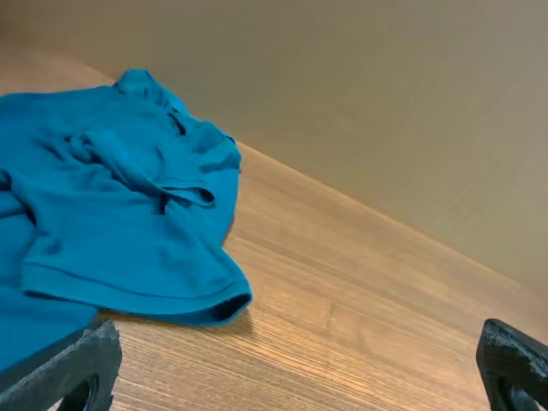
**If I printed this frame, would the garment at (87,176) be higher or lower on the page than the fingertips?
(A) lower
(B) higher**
(B) higher

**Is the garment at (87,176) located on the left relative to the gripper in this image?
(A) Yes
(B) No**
(A) Yes

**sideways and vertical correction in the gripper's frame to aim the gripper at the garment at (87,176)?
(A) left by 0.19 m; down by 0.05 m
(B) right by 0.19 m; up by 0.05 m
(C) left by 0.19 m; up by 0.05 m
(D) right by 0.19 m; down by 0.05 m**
(A) left by 0.19 m; down by 0.05 m

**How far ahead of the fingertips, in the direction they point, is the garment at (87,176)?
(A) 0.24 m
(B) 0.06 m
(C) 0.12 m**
(A) 0.24 m

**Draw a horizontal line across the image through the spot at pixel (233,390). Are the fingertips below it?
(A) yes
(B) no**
(B) no

